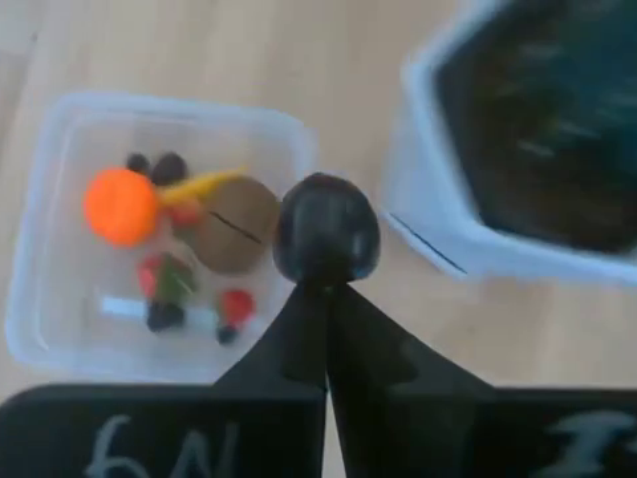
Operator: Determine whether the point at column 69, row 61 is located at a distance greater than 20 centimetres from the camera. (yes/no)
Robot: Yes
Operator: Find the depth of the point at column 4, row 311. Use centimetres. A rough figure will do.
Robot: 31 centimetres
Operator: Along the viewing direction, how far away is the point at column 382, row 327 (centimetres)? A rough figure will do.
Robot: 8 centimetres
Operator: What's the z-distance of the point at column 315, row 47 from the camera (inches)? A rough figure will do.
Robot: 13 inches
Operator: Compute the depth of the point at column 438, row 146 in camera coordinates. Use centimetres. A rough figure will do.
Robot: 19 centimetres
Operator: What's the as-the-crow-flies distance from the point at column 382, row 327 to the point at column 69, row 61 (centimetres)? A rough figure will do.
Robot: 36 centimetres
